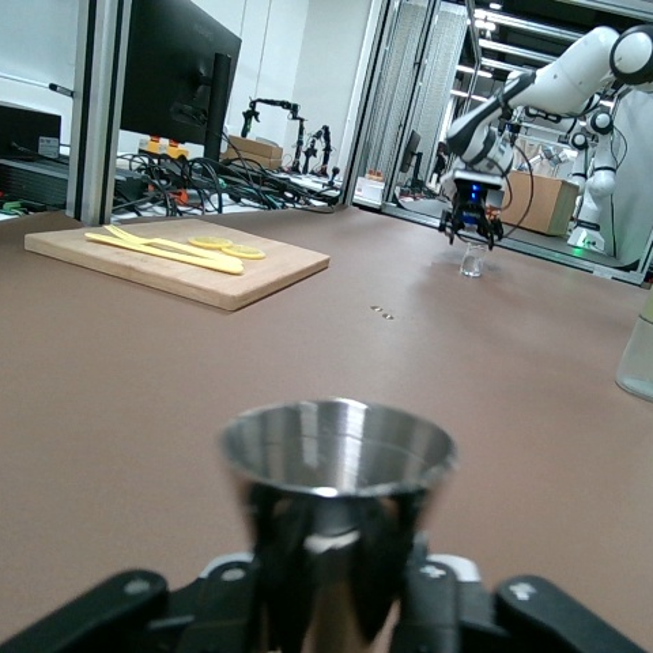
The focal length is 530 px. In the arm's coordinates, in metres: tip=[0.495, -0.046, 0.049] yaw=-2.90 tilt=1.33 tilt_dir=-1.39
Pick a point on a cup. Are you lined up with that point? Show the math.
Cup: pixel (338, 456)
Spot straight below the gripper: below the image
Error right in the image ≈ -0.011 m
Error up in the image ≈ -0.015 m, after correcting for the viewing angle (in raw pixels, the point is above the landing spot)
Image right, in the arm's axes = (cos(yaw), sin(yaw)) = (cos(-2.90), sin(-2.90)) = (-0.971, -0.239)
Image up, in the arm's axes = (-sin(yaw), cos(yaw)) = (0.239, -0.971)
Move = error right × image right + error up × image up = -0.011 × (-0.971, -0.239) + (-0.015) × (0.239, -0.971) = (0.007, 0.017) m
New position = tip + move = (0.495, -0.046) + (0.007, 0.017) = (0.502, -0.029) m
Length of the move = √(0.007² + 0.017²) = 0.018 m
Lined up (within 0.02 m)? 0.018 < 0.02, so yes
